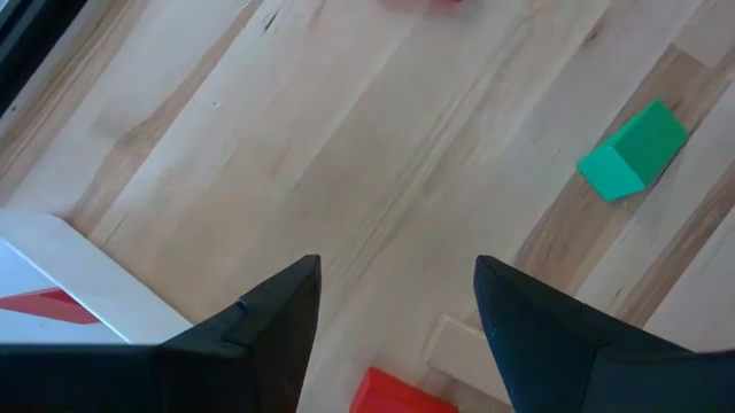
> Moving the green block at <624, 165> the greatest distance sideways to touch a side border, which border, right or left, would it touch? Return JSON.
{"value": "left"}
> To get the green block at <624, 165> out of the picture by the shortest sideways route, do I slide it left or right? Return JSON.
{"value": "right"}
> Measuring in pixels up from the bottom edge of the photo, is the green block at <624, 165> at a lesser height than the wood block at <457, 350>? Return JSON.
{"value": "no"}
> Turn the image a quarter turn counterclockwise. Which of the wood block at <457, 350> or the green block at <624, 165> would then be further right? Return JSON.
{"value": "the wood block"}
